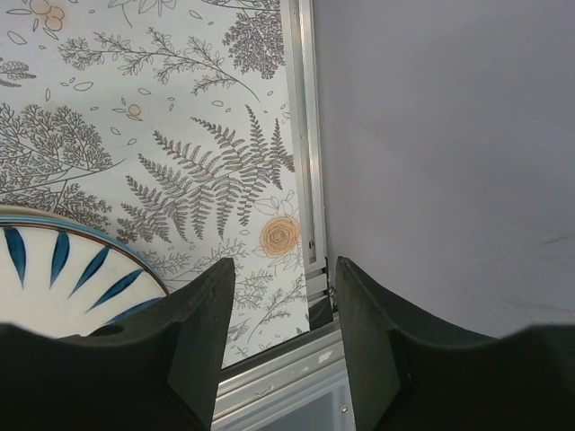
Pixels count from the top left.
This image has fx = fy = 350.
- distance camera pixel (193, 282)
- 11.2 centimetres
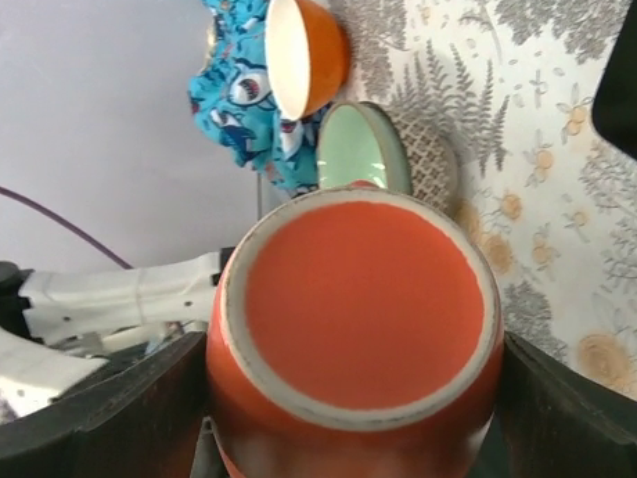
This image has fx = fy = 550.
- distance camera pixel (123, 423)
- 9.0 centimetres
